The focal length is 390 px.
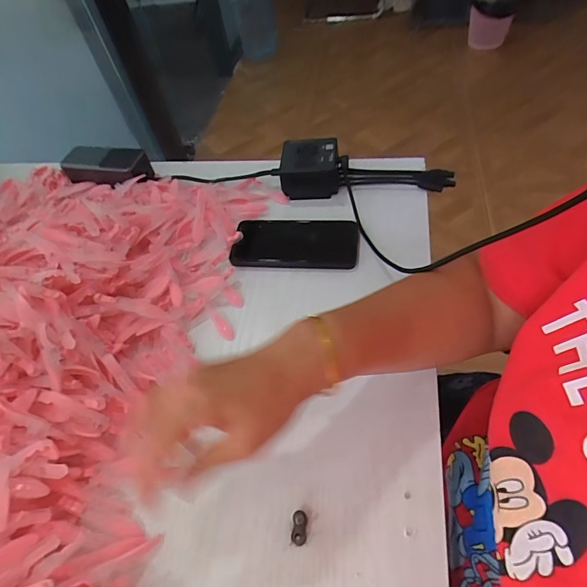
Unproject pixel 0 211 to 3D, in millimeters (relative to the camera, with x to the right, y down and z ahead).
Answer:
(-447, -125, 593)

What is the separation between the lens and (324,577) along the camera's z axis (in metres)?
0.295

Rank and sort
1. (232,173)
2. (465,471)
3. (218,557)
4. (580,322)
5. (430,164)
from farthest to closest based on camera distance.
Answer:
(430,164) → (232,173) → (465,471) → (218,557) → (580,322)

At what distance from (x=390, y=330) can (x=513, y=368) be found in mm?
94

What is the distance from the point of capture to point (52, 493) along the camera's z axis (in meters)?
0.336

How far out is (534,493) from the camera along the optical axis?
0.253 m

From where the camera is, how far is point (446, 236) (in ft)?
5.335

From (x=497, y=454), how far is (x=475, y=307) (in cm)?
11.1

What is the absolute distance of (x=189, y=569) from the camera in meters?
0.310

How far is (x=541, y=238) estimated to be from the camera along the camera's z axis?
0.257 meters

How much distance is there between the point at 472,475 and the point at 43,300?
475 millimetres

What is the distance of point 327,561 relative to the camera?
0.301 meters

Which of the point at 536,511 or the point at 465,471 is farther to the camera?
the point at 465,471

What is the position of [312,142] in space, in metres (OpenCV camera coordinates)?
(0.027, -0.215, 0.554)

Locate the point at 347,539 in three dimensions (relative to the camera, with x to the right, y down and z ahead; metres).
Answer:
(0.043, 0.195, 0.308)

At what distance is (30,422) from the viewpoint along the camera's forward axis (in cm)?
33.6

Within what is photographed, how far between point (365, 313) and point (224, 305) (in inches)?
8.37

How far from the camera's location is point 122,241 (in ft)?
1.520

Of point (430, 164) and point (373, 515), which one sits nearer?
point (373, 515)

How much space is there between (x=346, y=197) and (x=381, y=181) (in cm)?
6.0

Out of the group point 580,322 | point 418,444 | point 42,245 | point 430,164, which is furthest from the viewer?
point 430,164

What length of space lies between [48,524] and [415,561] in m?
0.293
